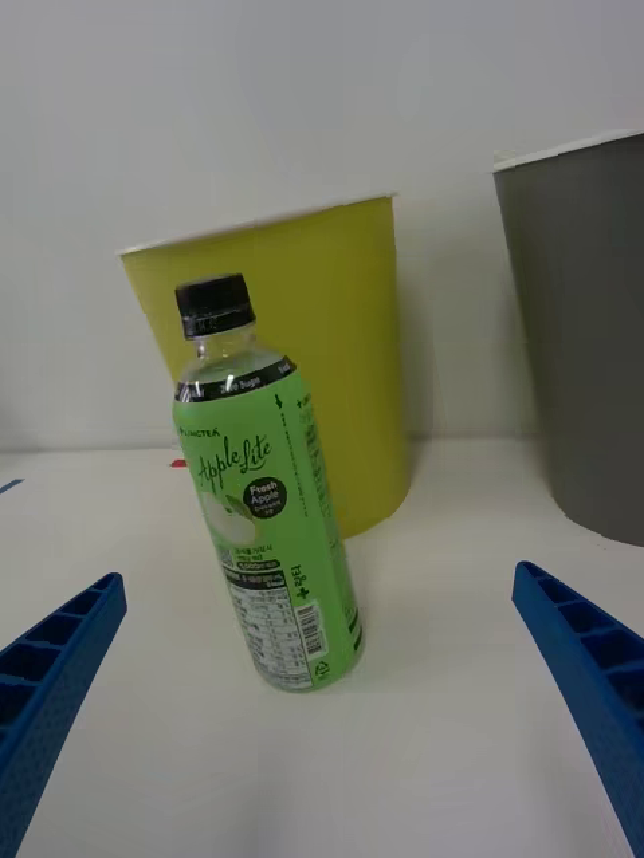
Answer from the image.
Moving the bottle over to the gray bin at pixel (x=576, y=239) requires a horizontal shift in the frame to the right.
In this shot, the vertical image direction of the gray bin at pixel (x=576, y=239) with respect to the bottle is up.
